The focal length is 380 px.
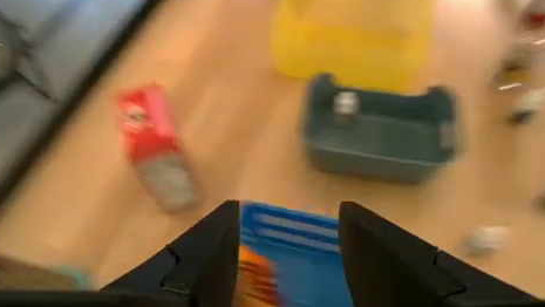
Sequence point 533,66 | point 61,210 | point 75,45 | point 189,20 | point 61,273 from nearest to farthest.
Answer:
point 61,273
point 61,210
point 533,66
point 189,20
point 75,45

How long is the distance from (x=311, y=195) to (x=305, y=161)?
1.70 inches

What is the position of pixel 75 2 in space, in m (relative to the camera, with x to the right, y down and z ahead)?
(-1.059, -0.809, 1.969)

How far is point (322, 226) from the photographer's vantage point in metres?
0.343

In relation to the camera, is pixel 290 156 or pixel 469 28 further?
pixel 469 28

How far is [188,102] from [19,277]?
0.278 m

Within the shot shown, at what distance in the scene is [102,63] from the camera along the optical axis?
1.688ft

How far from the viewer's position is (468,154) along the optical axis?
43.2 centimetres

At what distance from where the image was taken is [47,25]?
188.2 cm

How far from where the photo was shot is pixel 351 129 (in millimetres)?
452

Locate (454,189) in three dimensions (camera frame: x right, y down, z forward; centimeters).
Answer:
(19.1, 3.8, 40.9)

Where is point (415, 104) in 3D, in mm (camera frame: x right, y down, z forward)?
(158, -54, 428)

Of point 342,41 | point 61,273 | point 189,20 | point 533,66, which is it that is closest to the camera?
point 61,273

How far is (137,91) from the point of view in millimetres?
334

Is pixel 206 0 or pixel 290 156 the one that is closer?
pixel 290 156

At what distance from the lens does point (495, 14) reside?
1.819ft

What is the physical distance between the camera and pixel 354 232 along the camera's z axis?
0.093 metres

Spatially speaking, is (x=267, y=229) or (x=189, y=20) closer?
(x=267, y=229)

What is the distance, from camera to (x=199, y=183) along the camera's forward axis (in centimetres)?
42.2

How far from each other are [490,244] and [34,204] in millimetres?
480

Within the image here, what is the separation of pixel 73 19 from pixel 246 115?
6.085 ft

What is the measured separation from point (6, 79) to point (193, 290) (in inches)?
75.61

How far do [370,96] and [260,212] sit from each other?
0.633ft
